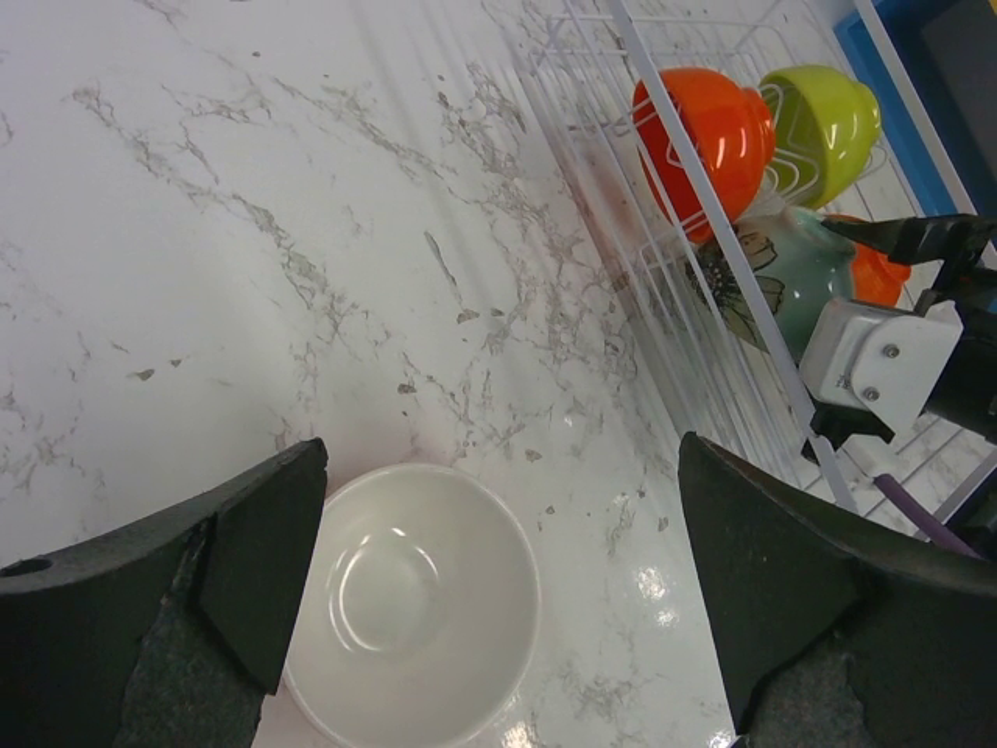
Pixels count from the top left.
Which item is farther from the fingertips of the robot's gripper, the lime-green bowl at (829, 125) or the white bowl at (413, 639)?
The lime-green bowl
Without touching the camera, which way should the orange bowl at (725, 116) be moved sideways so that it's centred horizontally in the frame?
Left
Which way in the image, up or down, should the robot move the orange bowl at (725, 116) to put it at the white bowl at (413, 639)?
Down
